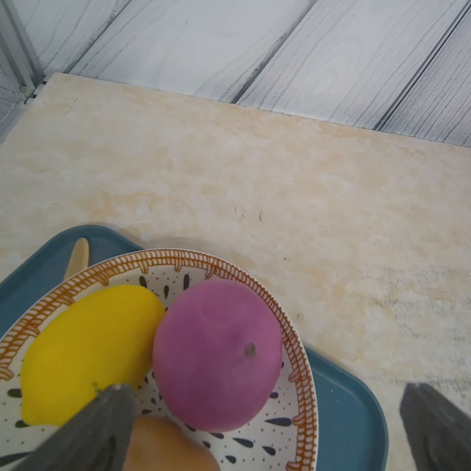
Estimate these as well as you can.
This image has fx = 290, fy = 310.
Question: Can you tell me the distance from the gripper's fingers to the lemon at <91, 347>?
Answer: 12.0cm

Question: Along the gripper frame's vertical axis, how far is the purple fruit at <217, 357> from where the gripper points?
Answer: 4.3cm down

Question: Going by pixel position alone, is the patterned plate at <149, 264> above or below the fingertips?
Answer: Above

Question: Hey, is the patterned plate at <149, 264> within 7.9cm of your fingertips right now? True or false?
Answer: False

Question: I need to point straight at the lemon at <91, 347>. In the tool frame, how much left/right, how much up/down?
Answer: 9.5cm to the left, then 4.8cm down

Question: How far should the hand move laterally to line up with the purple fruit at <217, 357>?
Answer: 2.0cm to the left

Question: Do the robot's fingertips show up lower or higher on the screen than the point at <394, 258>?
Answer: Lower

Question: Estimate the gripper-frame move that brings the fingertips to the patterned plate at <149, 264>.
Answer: 8.2cm to the left, then 4.1cm down, then 12.4cm forward

